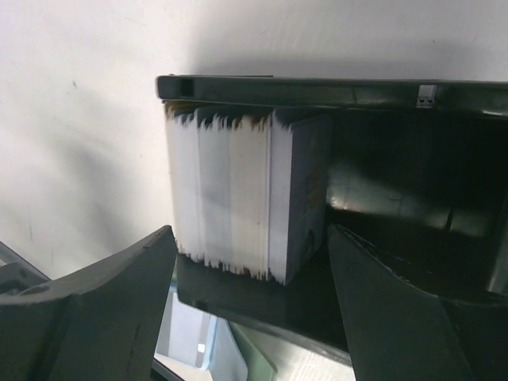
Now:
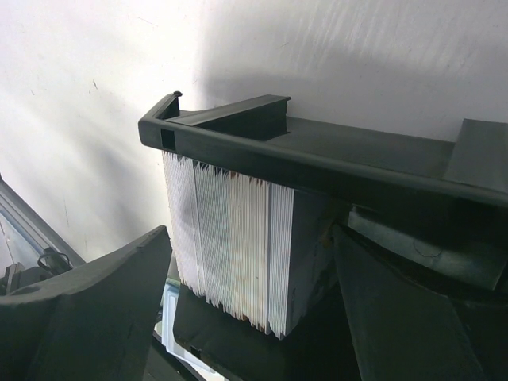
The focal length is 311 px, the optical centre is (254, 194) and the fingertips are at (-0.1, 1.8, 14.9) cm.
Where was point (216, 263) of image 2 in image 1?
[217, 221]
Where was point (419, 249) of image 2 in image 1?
[387, 194]
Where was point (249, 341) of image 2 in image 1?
[250, 292]
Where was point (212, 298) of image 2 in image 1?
[211, 259]
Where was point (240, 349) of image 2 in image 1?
[243, 297]
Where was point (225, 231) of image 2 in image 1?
[227, 186]
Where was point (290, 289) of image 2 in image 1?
[290, 232]
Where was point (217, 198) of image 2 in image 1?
[220, 155]
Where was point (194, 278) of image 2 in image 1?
[193, 243]
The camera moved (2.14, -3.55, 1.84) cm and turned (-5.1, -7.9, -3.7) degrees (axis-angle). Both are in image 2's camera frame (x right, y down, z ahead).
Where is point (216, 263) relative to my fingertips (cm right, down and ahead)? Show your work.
Same point in image 1: (217, 221)
Lens distortion: small
Corrected for the turn = (217, 221) rotated by (5.1, 7.9, 3.7) degrees = (259, 192)
Parallax in y = 192 - 263 = -71 px
Pixels from centre = 192 - 194 = -2 px
Depth = (focal length * move down - pixels from centre * move ahead) / parallax = (311 * (-3.55) - (-2) * 1.84) / (-71) = (-1104.05 - (-3.68)) / (-71) = -1100.37 / (-71) = 15.5 cm
Right of the camera = (x - centre x) * depth / focal length = (216 - 254) * 15.5 / 311 = -1.9 cm
Down from the camera = (y - centre y) * depth / focal length = (263 - 194) * 15.5 / 311 = 3.4 cm
Offset = (right, down, depth) - fingertips = (-1.9, 3.4, 15.5) - (-0.1, 1.8, 14.9) = (-1.8, 1.6, 0.6) cm
Is that point where the fingertips would close? maybe
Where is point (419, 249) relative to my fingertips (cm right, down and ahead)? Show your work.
Same point in image 1: (387, 194)
Lens distortion: small
Corrected for the turn = (387, 194) rotated by (5.1, 7.9, 3.7) degrees = (442, 176)
Parallax in y = 176 - 249 = -73 px
Pixels from centre = 176 - 194 = -18 px
Depth = (focal length * move down - pixels from centre * move ahead) / parallax = (311 * (-3.55) - (-18) * 1.84) / (-73) = (-1104.05 - (-33.12)) / (-73) = -1070.93 / (-73) = 14.7 cm
Right of the camera = (x - centre x) * depth / focal length = (419 - 254) * 14.7 / 311 = 7.8 cm
Down from the camera = (y - centre y) * depth / focal length = (249 - 194) * 14.7 / 311 = 2.6 cm
Offset = (right, down, depth) - fingertips = (7.8, 2.6, 14.7) - (-0.1, 1.8, 14.9) = (7.9, 0.8, -0.2) cm
Is that point where the fingertips would close? no
